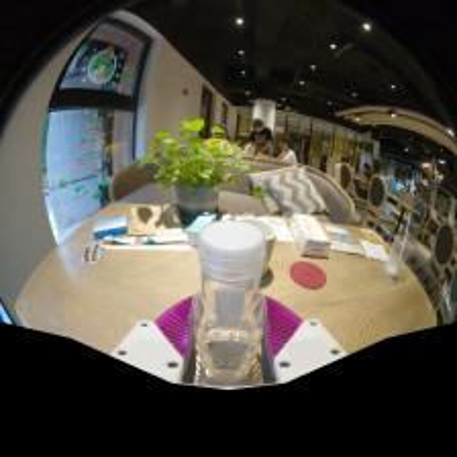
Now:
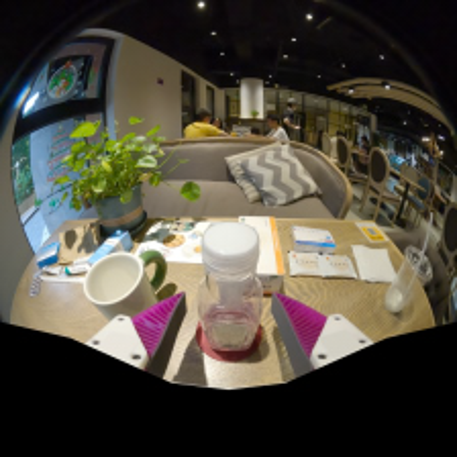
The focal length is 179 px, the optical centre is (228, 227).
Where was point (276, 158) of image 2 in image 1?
[294, 179]
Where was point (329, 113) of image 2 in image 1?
[334, 139]
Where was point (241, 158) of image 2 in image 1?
[264, 175]
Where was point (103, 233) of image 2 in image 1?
[182, 214]
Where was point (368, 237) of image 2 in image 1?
[369, 238]
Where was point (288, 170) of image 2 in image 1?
[304, 190]
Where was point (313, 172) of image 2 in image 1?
[323, 193]
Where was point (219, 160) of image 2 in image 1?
[243, 175]
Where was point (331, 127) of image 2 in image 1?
[335, 153]
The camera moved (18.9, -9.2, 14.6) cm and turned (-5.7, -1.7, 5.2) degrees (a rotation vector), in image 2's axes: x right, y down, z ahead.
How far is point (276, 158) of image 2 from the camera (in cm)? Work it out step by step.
In image 1: (294, 179)
Lens distortion: too large to triangulate
Depth ≈ 105.6 cm
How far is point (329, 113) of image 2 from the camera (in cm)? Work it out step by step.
In image 1: (334, 139)
Lens distortion: too large to triangulate
Depth ≈ 438.7 cm
